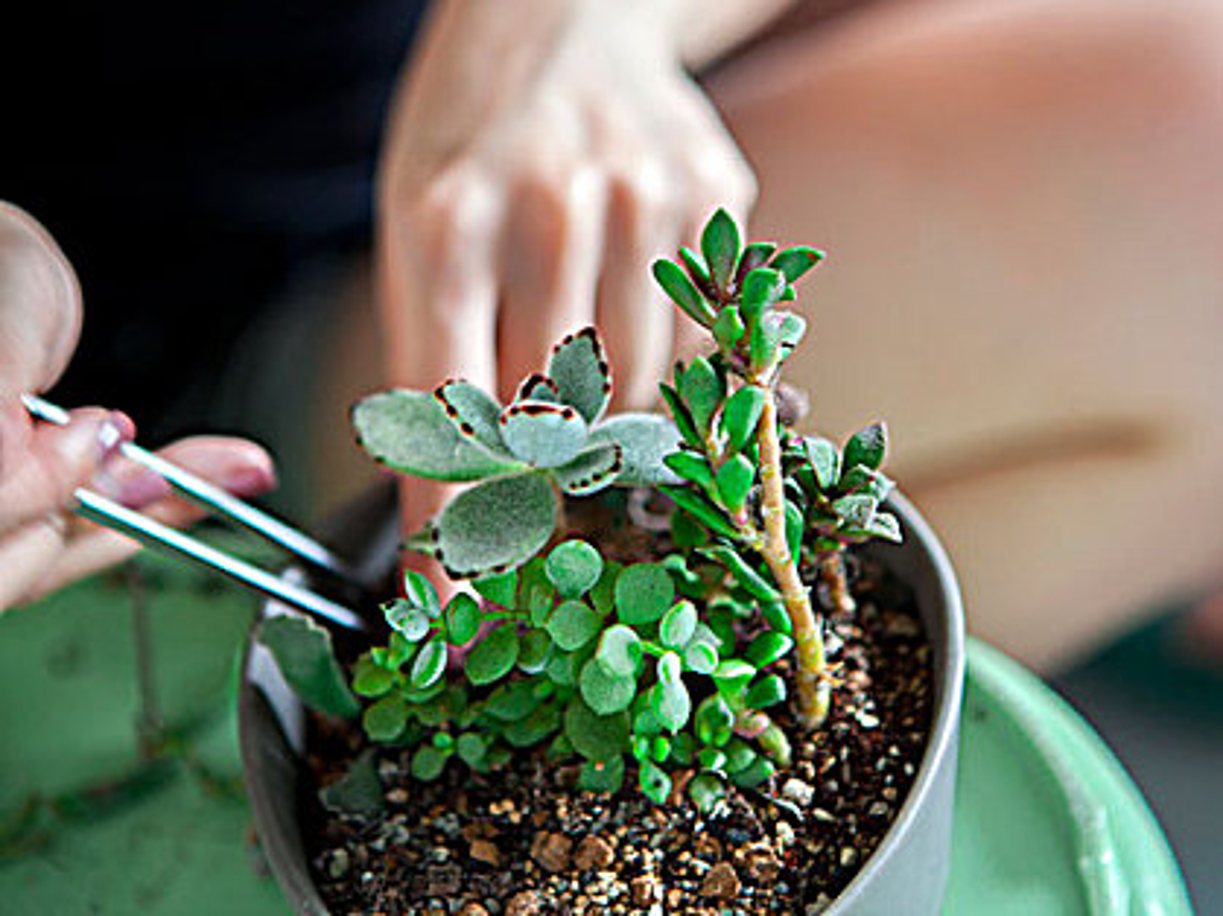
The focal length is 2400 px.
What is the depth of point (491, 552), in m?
0.38
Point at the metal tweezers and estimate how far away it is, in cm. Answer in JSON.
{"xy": [202, 549], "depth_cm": 40.7}
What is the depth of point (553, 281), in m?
0.49
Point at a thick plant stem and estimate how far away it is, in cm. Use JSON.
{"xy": [789, 573], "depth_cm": 39.4}
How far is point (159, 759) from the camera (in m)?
0.50
